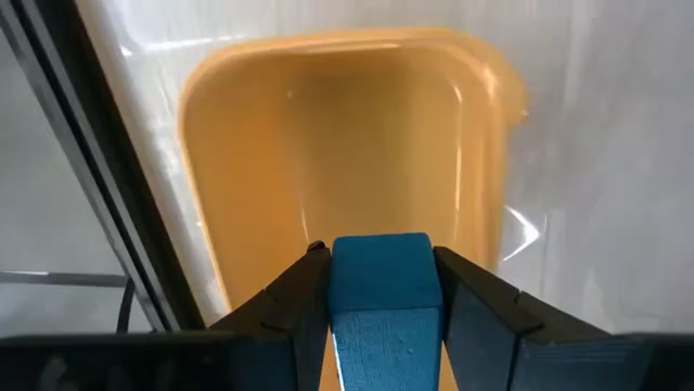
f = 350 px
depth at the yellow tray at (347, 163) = 17.3 cm
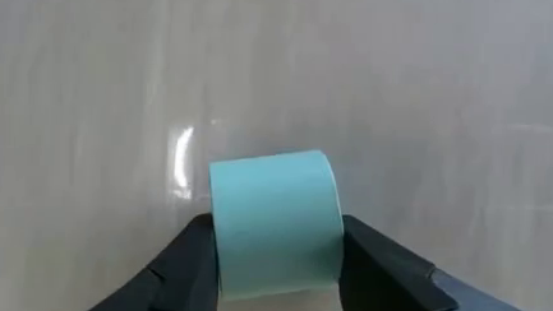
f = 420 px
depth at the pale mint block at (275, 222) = 9.6 cm
